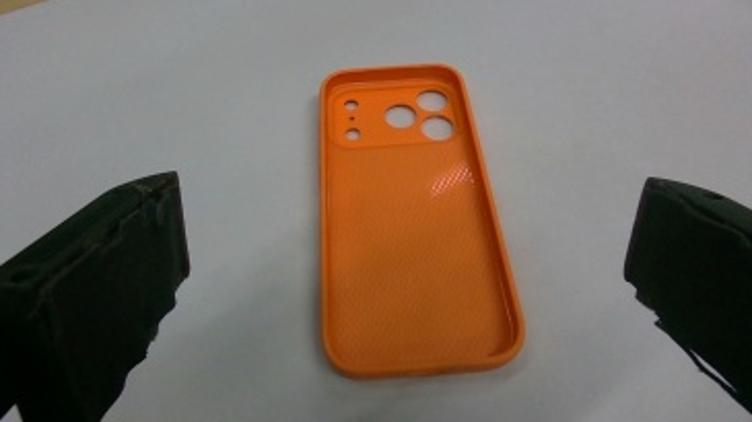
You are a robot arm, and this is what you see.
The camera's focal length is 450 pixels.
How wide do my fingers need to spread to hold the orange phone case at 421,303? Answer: Just about 7.6 centimeters.
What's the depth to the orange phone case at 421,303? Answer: Roughly 17.8 centimeters from the viewpoint.
